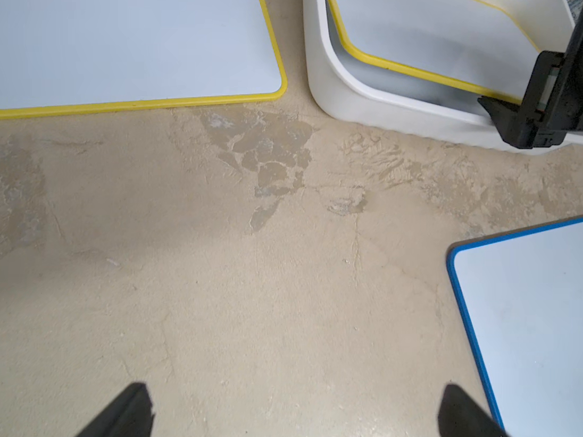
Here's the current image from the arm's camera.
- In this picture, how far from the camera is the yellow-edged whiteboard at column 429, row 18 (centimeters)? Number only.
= 42.8
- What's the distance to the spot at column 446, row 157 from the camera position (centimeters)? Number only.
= 39.0
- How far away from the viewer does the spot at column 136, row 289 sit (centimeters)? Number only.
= 26.1
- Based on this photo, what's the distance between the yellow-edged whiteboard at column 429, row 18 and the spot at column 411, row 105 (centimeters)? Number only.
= 20.0
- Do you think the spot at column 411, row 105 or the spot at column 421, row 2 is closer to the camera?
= spot at column 411, row 105
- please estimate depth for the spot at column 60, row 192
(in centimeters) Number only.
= 26.2
